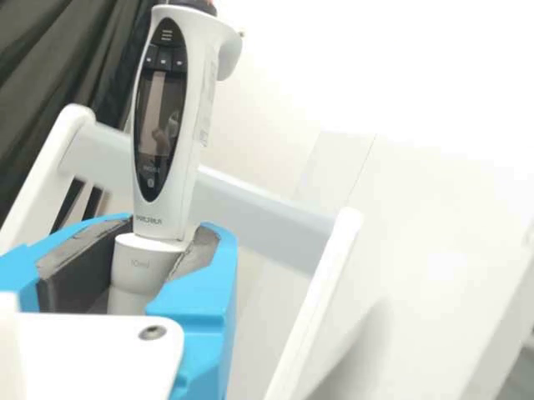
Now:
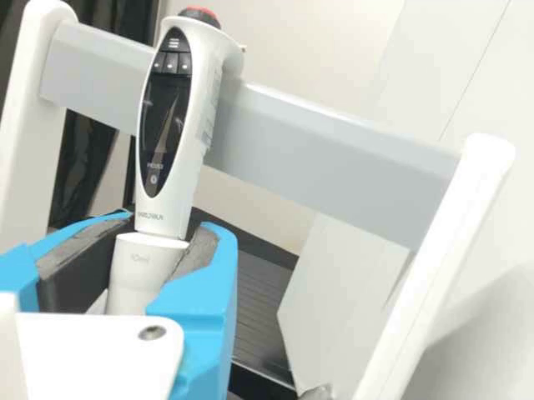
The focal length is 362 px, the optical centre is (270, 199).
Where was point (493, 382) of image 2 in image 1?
[369, 384]
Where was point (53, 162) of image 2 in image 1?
[53, 219]
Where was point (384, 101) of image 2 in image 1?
[306, 196]
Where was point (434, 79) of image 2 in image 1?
[335, 183]
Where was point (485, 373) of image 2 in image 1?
[364, 379]
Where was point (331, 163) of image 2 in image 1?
[262, 223]
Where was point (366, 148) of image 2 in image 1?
[283, 214]
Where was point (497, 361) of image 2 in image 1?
[371, 368]
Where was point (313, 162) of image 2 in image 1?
[251, 221]
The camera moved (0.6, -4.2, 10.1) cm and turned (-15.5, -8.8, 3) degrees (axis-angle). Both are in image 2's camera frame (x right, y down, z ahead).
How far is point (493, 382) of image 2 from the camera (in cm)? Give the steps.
Match in image 1: (369, 384)
Lens distortion: small
With the camera's turn undone = (369, 384) rotated by (15.5, 8.8, -3) degrees = (426, 273)
Shift in y = 273 − 382 = -109 px
Pixels from centre = 273 − 199 = 74 px
Depth = (focal length × move down − pixels from centre × move ahead) ÷ shift = (362 × (-4.2) − 74 × 10.1) ÷ (-109) = (-1520.4 − 747.4) ÷ (-109) = -2267.8 ÷ (-109) = 20.8 cm
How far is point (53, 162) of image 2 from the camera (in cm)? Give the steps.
Match in image 1: (53, 219)
Lens distortion: small
With the camera's turn undone = (53, 219) rotated by (15.5, 8.8, -3) degrees = (119, 131)
Shift in x = 119 − 53 = 66 px
Pixels from centre = 119 − 270 = -151 px
Depth = (focal length × move right − pixels from centre × move ahead) ÷ shift = (362 × 0.6 − (-151) × 10.1) ÷ 66 = (217.2 − (-1525.1)) ÷ 66 = 1742.3 ÷ 66 = 26.4 cm
